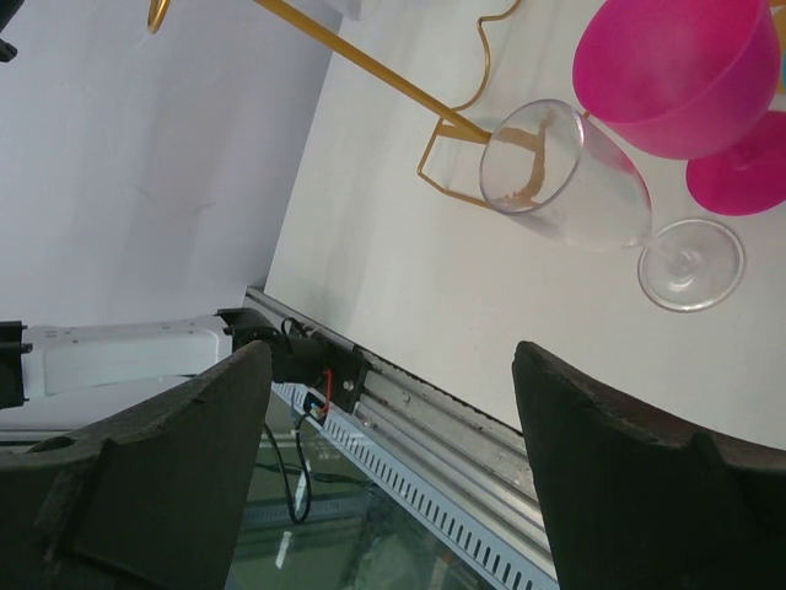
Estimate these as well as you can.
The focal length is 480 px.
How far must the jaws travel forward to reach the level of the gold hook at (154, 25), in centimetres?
21.6 centimetres
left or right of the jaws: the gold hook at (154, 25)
left
